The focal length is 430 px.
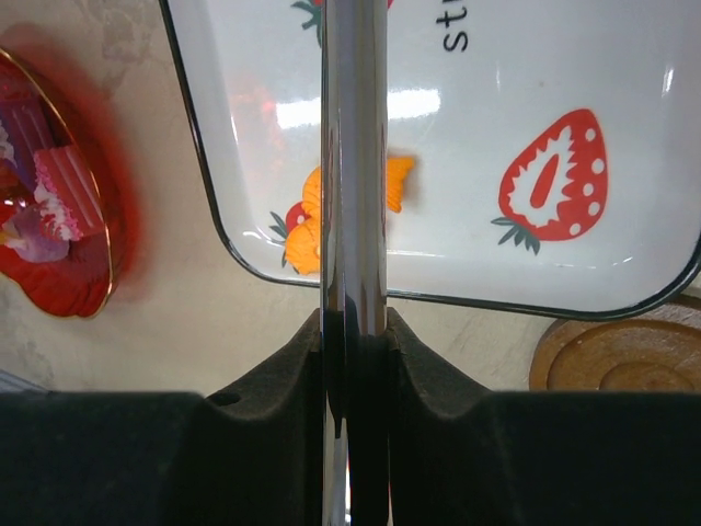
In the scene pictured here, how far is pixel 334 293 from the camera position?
0.323 feet

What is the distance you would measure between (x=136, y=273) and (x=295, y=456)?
0.372 m

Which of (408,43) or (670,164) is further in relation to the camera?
(408,43)

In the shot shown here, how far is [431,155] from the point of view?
217 millimetres

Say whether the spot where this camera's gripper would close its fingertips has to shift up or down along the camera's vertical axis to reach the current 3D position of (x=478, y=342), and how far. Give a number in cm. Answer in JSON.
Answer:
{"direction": "down", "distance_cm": 2.7}

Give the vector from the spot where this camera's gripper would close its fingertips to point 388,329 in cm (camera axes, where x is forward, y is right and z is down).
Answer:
(-3.3, 0.9, 0.1)

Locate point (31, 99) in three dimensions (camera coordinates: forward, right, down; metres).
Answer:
(0.335, -0.258, -0.134)

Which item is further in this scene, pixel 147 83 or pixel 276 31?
pixel 147 83

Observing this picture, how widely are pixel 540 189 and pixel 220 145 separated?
18.8 cm

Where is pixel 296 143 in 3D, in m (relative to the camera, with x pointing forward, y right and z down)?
(0.249, -0.036, -0.073)

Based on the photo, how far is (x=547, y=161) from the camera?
19.3cm

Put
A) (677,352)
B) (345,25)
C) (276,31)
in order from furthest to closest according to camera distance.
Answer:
(276,31) → (677,352) → (345,25)

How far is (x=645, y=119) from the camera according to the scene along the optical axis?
0.560 feet

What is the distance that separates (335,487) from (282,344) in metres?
0.240

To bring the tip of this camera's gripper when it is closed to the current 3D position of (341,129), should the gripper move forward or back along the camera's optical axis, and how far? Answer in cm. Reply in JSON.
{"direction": "back", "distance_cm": 5.5}

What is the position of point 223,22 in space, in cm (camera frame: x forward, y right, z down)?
(23.9, -7.5, -13.8)

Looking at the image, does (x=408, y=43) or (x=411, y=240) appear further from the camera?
(x=411, y=240)

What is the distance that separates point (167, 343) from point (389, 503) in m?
0.365

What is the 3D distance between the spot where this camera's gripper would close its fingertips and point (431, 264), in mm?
100

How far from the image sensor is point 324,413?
10.7cm

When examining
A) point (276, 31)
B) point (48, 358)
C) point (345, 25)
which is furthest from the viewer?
point (48, 358)

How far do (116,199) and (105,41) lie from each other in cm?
10.8

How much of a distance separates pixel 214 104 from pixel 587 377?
261mm

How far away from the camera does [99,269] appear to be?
1.290 feet

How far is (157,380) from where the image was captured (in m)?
0.447

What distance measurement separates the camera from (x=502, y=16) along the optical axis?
179 mm

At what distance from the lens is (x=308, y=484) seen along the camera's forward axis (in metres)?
0.079
